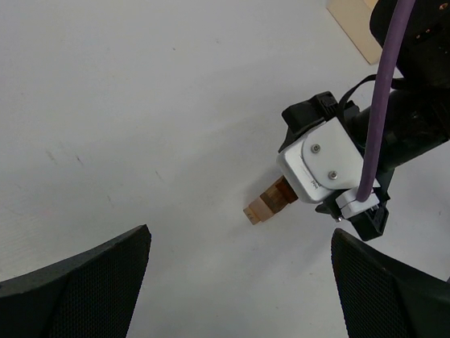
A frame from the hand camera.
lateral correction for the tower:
Right
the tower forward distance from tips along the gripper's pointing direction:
0.157 metres
